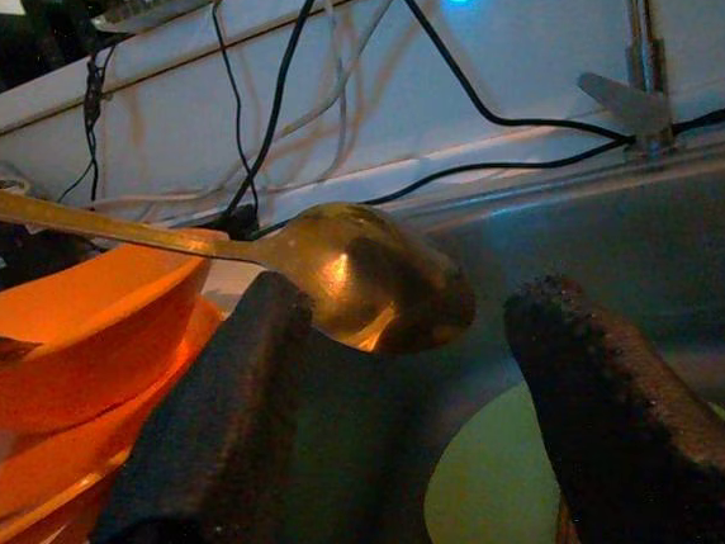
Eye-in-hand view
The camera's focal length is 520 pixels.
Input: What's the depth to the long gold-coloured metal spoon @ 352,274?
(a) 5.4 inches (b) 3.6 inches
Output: (a) 5.4 inches
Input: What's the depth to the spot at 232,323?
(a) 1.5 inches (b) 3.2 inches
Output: (b) 3.2 inches
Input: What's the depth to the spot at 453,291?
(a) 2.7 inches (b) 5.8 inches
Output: (b) 5.8 inches
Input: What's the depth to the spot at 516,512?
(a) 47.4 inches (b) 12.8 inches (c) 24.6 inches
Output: (b) 12.8 inches
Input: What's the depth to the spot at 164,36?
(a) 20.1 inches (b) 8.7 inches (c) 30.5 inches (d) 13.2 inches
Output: (a) 20.1 inches
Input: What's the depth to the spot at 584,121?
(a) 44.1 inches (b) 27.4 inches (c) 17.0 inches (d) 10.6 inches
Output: (c) 17.0 inches
